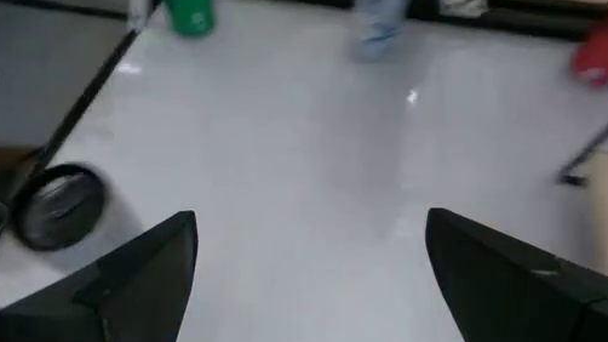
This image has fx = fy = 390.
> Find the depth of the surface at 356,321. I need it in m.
0.325 m.
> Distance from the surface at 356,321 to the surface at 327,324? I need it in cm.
2.4 cm.
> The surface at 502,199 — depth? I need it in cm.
39.4 cm.
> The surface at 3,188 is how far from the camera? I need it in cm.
35.1 cm.
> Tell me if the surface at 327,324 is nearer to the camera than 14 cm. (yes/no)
No.
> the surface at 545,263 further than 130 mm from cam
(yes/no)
No.
